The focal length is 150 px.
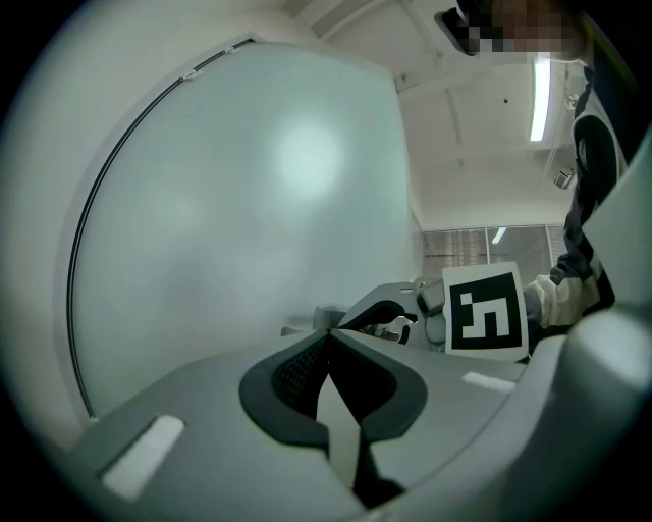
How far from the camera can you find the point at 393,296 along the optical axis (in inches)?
6.43

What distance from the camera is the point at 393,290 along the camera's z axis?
0.167 m

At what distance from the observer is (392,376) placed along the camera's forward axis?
5.5cm

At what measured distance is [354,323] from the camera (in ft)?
0.588
